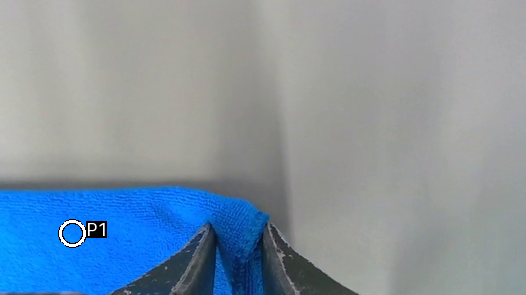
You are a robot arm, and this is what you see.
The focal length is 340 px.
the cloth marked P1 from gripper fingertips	8cm
